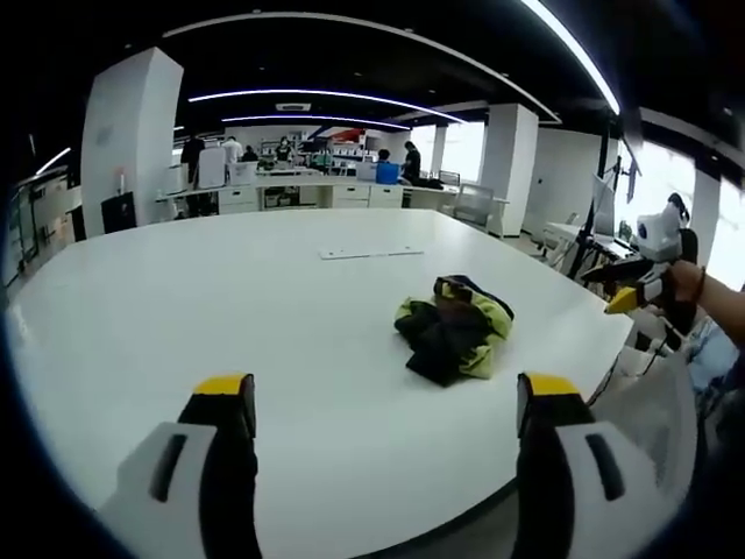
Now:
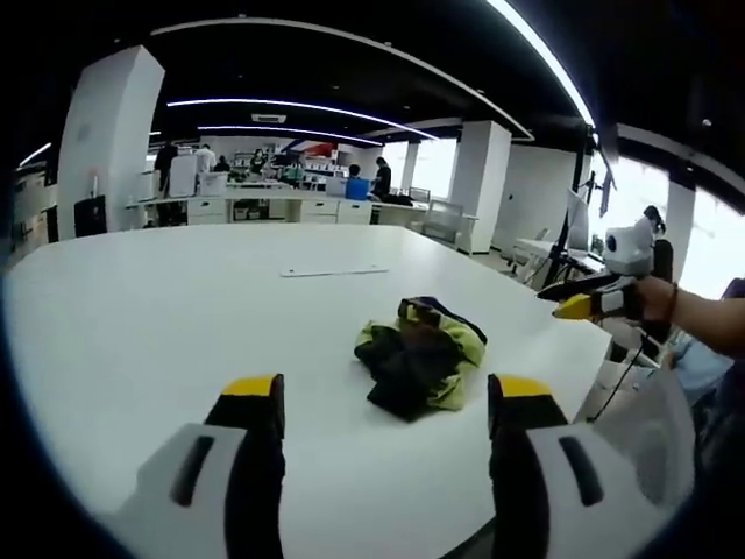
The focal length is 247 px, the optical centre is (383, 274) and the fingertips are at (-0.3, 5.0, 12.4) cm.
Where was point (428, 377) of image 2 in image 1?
[461, 347]
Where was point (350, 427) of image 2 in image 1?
[391, 392]
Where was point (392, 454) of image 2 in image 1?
[428, 416]
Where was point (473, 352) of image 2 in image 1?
[500, 325]
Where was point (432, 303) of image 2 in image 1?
[464, 281]
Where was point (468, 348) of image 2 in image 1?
[496, 322]
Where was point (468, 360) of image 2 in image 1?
[496, 333]
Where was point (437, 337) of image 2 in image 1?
[469, 311]
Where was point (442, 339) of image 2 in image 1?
[474, 314]
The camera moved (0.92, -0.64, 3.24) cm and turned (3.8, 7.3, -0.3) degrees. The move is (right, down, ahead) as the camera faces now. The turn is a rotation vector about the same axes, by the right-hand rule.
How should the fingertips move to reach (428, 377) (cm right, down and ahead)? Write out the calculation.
In image 1: (461, 347)
Lens distortion: too large to triangulate
Depth: about 25.7 cm
Right of the camera: about 5.1 cm
Down from the camera: about 11.5 cm
Offset = (right, down, depth) - fingertips = (5.1, 11.5, 25.7) - (-0.3, 5.0, 12.4) = (5.4, 6.5, 13.3) cm
If I closed now, would that point be between the fingertips? no
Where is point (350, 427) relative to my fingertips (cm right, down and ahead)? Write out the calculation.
In image 1: (391, 392)
Lens distortion: too large to triangulate
Depth: about 21.9 cm
Right of the camera: about -3.4 cm
Down from the camera: about 15.9 cm
Offset = (right, down, depth) - fingertips = (-3.4, 15.9, 21.9) - (-0.3, 5.0, 12.4) = (-3.1, 10.9, 9.5) cm
If I closed now, would that point be between the fingertips? no
